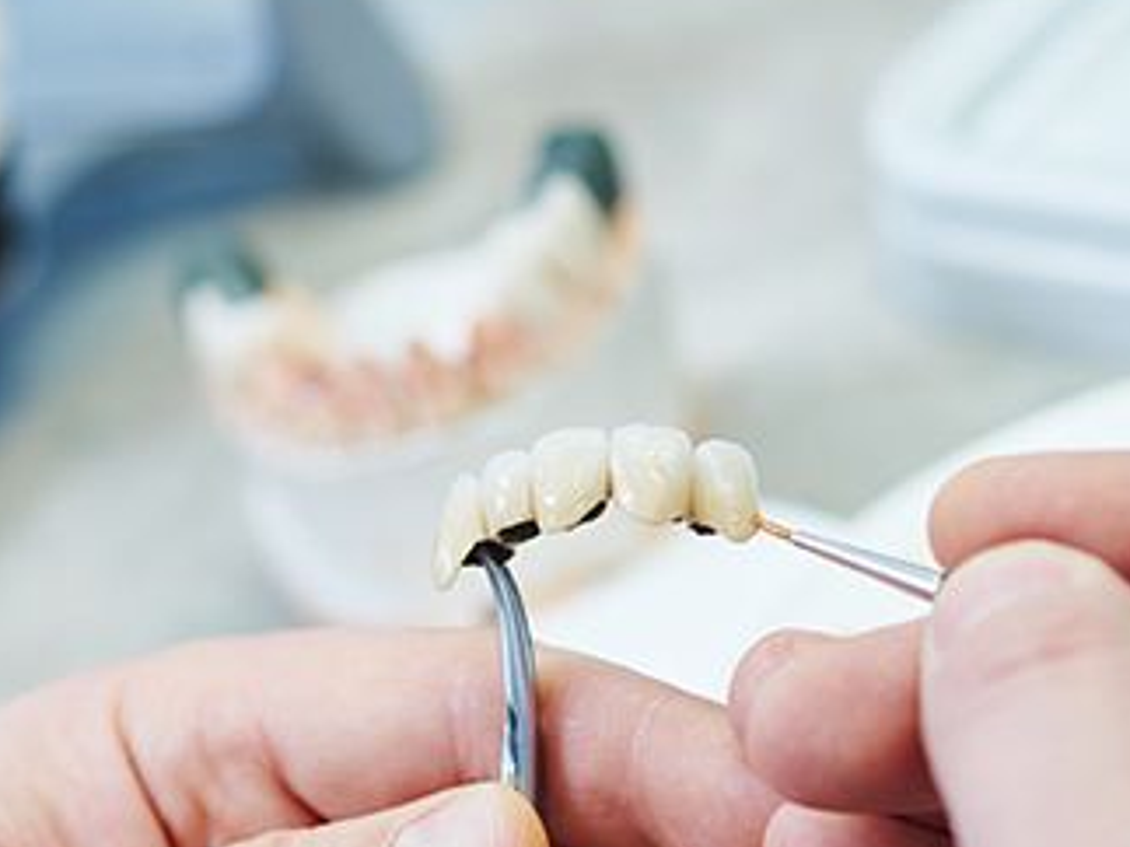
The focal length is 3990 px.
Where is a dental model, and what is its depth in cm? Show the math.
Location: (421, 316)
Endpoints: (211, 393), (634, 236)
Size in pixels = √((634 − 211)² + (393 − 236)²) = 451 px
Actual size ≈ 6.3 cm
Depth = focal length × actual size ÷ size in pixels = 3990 × 6.3 ÷ 451 = 55.7 cm
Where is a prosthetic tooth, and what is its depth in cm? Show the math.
Location: (592, 484)
Endpoints: (446, 509), (753, 470)
Size in pixels = √((753 − 446)² + (509 − 470)²) = 309 px
Actual size ≈ 3.0 cm
Depth = focal length × actual size ÷ size in pixels = 3990 × 3.0 ÷ 309 = 38.7 cm
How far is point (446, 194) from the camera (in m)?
0.699
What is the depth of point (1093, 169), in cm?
58.1
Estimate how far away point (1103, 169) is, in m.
0.581
